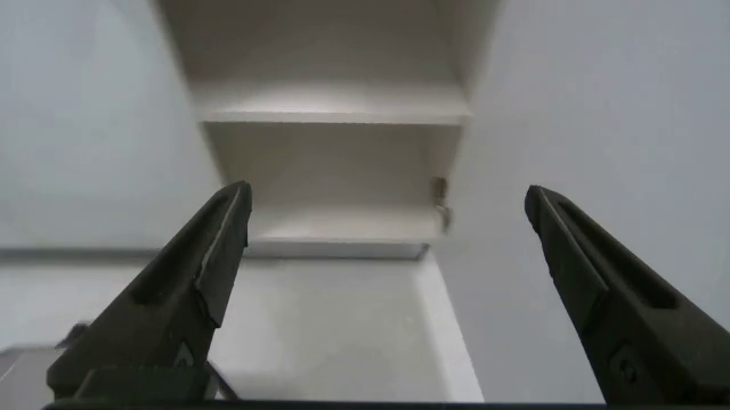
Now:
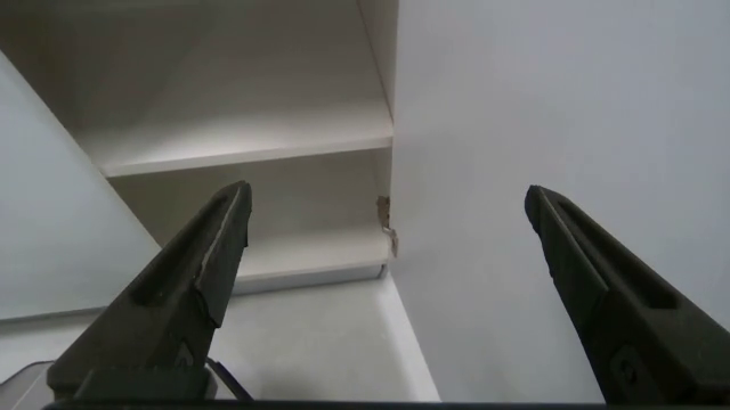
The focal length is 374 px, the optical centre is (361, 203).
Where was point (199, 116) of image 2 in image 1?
[285, 78]
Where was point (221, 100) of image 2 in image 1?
[306, 67]
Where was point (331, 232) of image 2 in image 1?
[381, 208]
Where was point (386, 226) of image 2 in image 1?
[439, 204]
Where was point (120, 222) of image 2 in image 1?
[202, 167]
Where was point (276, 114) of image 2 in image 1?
[357, 84]
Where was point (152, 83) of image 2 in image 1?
[241, 45]
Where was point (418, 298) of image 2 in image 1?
[464, 274]
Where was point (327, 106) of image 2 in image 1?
[405, 82]
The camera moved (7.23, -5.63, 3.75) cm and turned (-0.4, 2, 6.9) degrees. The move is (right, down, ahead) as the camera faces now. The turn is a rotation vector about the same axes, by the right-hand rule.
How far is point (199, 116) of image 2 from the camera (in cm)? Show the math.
In image 1: (285, 78)
Lens distortion: small
With the camera's turn undone = (285, 78) rotated by (0.4, -2, -6.9) degrees = (256, 85)
Shift in x = 256 - 199 = 57 px
Pixels from centre = 256 - 361 = -105 px
Depth = (focal length * move right - pixels from centre * move ahead) / shift = (374 * 7.23 - (-105) * 3.75) / 57 = (2704.02 - (-393.75)) / 57 = 3097.77 / 57 = 54.3 cm
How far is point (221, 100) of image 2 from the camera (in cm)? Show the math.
In image 1: (306, 67)
Lens distortion: small
With the camera's turn undone = (306, 67) rotated by (0.4, -2, -6.9) degrees = (276, 72)
Shift in x = 276 - 221 = 55 px
Pixels from centre = 276 - 361 = -85 px
Depth = (focal length * move right - pixels from centre * move ahead) / shift = (374 * 7.23 - (-85) * 3.75) / 55 = (2704.02 - (-318.75)) / 55 = 3022.77 / 55 = 55.0 cm
